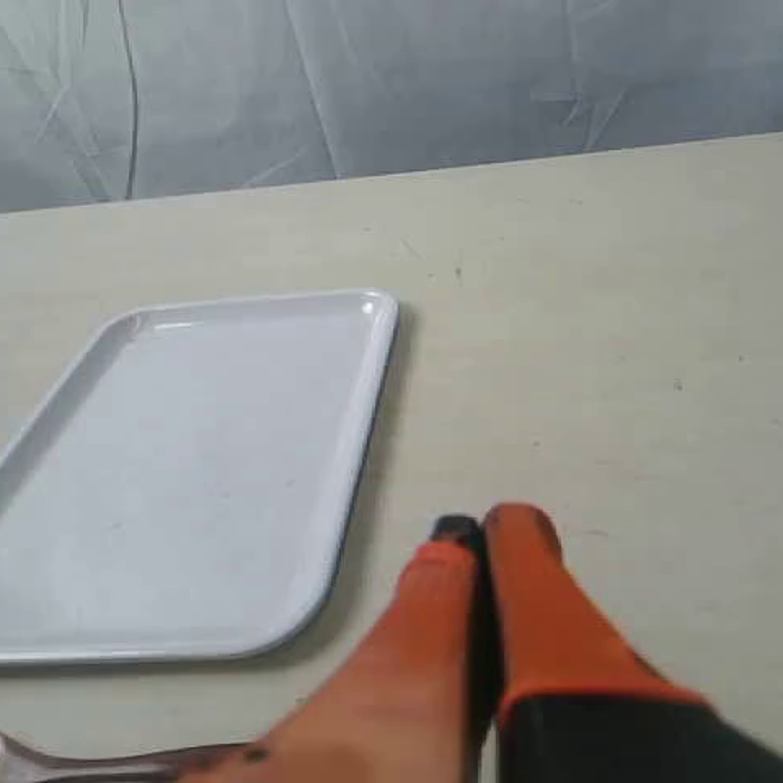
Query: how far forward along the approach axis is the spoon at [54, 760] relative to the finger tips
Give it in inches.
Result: Approx. 4.8 in
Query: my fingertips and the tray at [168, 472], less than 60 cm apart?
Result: Yes
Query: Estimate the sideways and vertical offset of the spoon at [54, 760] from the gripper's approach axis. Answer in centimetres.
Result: 15.1 cm left, 16.3 cm down
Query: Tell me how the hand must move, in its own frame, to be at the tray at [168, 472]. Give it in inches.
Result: 6.0 in left, 4.8 in down, 10.3 in forward
